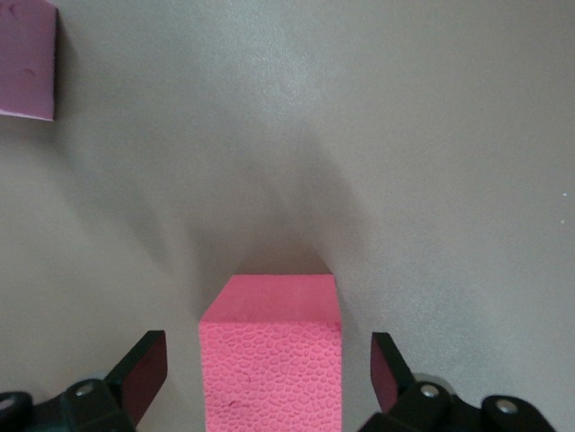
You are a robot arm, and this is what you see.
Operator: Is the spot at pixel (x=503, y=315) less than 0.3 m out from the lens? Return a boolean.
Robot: True
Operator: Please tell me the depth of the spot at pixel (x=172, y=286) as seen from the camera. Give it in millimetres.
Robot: Looks like 210 mm.
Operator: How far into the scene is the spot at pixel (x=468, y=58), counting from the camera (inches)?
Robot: Roughly 7.0 in from the viewpoint.
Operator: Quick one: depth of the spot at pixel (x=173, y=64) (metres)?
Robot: The camera is 0.191 m from the spot at pixel (x=173, y=64).
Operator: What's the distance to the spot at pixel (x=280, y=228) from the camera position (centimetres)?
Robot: Approximately 19.9 cm.
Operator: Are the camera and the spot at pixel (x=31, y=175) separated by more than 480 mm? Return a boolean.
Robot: False
